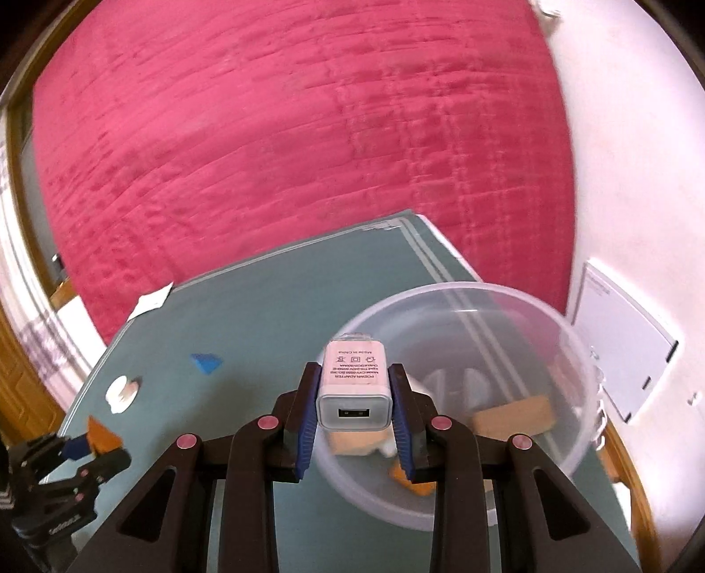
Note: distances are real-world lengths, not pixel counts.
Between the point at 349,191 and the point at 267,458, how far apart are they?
0.566 metres

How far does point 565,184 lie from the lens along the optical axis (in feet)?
1.768

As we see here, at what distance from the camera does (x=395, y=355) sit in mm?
252

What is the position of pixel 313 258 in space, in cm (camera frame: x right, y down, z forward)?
(-7.2, -5.3, 50.3)

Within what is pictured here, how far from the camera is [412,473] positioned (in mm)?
62

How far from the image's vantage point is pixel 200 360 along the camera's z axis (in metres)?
0.315

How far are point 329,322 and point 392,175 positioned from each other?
37.8 cm

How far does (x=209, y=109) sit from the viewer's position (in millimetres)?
452

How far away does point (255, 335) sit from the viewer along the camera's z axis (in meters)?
0.349

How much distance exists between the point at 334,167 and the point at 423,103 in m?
0.243

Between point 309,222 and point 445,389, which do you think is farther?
point 309,222

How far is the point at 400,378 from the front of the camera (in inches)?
4.04

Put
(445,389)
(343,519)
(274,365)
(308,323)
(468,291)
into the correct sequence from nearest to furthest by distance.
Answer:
(343,519) → (445,389) → (468,291) → (274,365) → (308,323)

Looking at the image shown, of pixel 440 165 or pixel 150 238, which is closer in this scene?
pixel 440 165

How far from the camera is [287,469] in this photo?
6.1cm

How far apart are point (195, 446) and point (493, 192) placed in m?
0.683

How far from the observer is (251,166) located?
52.9cm

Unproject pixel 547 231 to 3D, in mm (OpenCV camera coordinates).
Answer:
(531, -158, 599)

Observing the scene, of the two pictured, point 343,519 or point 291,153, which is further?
point 291,153

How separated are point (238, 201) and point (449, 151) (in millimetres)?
483

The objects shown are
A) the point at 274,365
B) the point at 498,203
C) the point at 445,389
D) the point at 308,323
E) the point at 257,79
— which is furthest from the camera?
the point at 498,203

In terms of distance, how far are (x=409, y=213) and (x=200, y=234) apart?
498 mm

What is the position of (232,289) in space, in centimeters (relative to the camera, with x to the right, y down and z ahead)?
(-23.2, 0.4, 49.3)
